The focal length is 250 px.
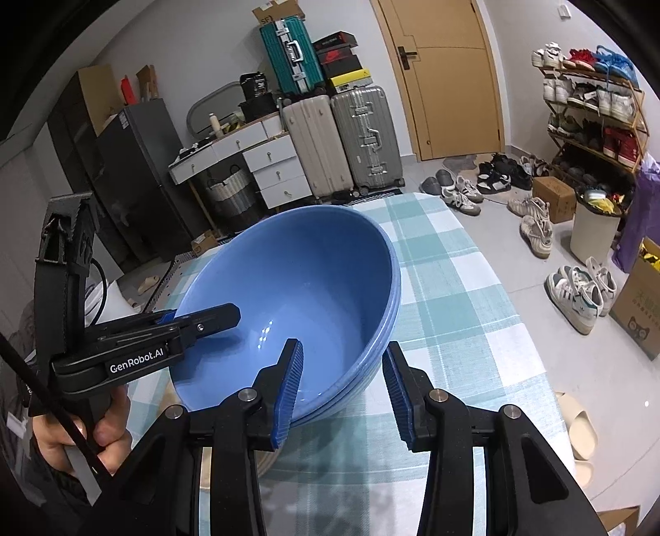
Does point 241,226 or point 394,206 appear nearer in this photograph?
point 394,206

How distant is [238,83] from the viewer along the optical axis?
1.527 meters

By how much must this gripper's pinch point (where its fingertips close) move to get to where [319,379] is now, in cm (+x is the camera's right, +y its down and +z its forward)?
(-1.7, 3.3, 4.2)

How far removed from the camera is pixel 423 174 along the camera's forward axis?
1952mm

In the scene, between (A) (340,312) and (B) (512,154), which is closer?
(A) (340,312)

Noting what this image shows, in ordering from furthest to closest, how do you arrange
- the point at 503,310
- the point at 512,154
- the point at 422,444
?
the point at 512,154
the point at 503,310
the point at 422,444

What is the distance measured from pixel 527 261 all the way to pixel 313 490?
4.059ft

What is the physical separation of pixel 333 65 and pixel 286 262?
1.909m

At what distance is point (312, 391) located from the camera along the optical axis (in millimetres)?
164

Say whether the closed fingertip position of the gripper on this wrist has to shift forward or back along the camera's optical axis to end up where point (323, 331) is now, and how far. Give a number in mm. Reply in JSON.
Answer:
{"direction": "forward", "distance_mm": 75}

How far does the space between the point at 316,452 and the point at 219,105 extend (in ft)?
8.210

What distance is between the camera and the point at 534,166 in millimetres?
1402

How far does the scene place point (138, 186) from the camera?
1.615 metres

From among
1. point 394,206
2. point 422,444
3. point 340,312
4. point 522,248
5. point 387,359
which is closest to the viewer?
point 422,444

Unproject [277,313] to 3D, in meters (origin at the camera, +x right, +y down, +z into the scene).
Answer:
(-0.058, 0.029, 0.225)

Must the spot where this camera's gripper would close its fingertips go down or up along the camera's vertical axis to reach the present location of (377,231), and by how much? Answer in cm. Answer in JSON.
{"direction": "up", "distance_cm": 7.1}

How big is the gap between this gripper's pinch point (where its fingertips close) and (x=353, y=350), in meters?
0.053

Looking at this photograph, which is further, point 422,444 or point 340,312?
point 340,312

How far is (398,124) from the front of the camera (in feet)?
6.524

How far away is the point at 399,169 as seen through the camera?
5.766 feet

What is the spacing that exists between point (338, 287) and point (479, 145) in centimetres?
272.7

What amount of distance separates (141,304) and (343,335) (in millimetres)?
2298

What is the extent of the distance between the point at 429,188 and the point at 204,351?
5.733 feet

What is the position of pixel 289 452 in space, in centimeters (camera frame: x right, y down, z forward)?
(-6.3, 20.4, 24.8)

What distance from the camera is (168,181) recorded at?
1.745 m

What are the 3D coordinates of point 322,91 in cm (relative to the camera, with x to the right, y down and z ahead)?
(-13.6, -136.6, 142.3)

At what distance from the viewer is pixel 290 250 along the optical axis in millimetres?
227
